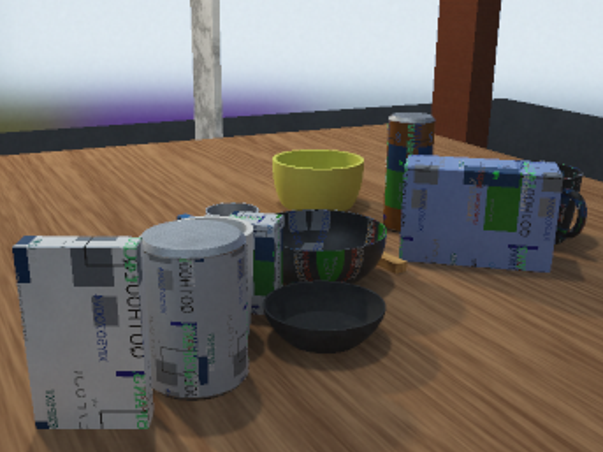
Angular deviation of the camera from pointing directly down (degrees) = 72
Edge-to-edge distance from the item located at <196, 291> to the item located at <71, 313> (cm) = 1.7
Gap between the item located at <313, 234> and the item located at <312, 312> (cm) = 2.1
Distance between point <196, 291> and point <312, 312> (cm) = 17.7
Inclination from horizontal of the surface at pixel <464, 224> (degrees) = 90
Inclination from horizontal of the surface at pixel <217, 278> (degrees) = 90
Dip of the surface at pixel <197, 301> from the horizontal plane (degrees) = 90
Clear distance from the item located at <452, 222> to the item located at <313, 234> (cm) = 3.2
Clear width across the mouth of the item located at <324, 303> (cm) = 9.6
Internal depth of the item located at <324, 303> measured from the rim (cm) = 2.3
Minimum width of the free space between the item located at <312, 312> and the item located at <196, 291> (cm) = 3.0
